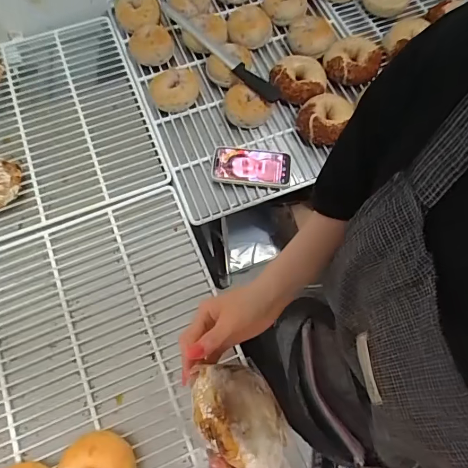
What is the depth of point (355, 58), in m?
0.775
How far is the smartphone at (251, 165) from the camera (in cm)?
77.9
